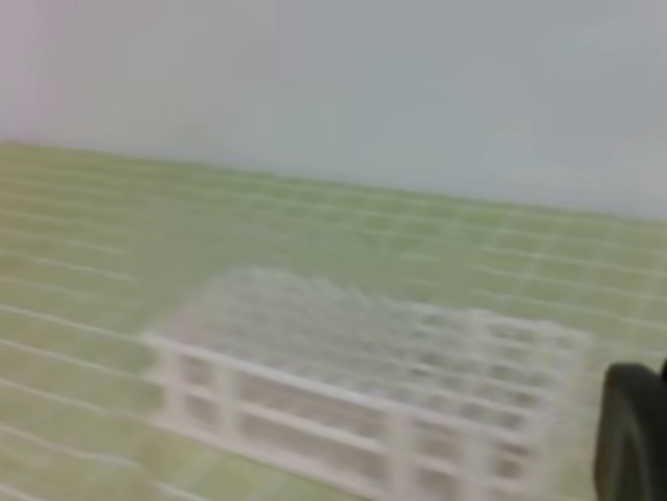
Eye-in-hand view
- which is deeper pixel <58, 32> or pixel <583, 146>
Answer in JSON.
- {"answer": "pixel <58, 32>"}
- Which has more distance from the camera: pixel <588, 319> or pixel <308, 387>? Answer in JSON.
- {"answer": "pixel <588, 319>"}
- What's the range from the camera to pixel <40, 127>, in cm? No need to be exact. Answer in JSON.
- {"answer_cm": 109}
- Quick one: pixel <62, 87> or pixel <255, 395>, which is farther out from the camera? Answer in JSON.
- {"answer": "pixel <62, 87>"}
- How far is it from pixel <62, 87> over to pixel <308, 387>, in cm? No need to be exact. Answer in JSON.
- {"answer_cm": 75}
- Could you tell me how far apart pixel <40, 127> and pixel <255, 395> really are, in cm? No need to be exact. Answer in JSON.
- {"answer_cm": 75}
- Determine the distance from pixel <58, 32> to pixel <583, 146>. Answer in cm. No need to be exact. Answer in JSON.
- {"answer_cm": 64}
